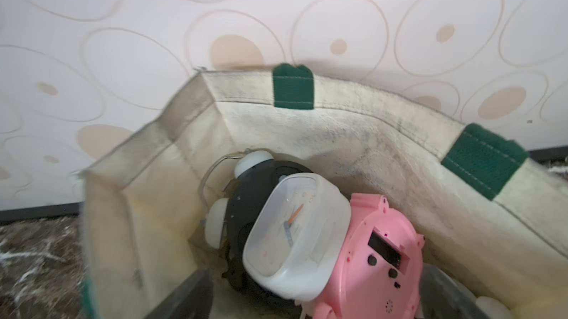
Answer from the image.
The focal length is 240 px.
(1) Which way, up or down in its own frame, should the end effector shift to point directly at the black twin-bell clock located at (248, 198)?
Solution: Move the gripper down.
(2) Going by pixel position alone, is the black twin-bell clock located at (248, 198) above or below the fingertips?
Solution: The black twin-bell clock located at (248, 198) appears above the fingertips in the image.
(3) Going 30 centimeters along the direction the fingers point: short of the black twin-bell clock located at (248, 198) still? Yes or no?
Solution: No.
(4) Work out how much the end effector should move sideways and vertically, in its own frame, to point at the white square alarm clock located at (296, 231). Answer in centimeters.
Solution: Go 1.5 centimeters left and 5.0 centimeters down.
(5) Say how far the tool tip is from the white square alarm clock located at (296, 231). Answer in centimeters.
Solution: Close to 9.0 centimeters.
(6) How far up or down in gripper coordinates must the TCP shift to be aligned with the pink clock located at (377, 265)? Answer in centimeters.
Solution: The gripper should go 9.1 centimeters down.
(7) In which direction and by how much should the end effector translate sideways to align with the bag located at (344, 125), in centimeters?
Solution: Maybe 2.7 centimeters right.
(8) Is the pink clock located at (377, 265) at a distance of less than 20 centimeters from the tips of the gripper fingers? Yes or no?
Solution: Yes.
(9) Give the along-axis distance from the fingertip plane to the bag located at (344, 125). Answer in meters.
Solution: Approx. 0.158 meters.
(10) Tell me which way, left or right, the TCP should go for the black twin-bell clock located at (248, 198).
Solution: From what I can see, left.
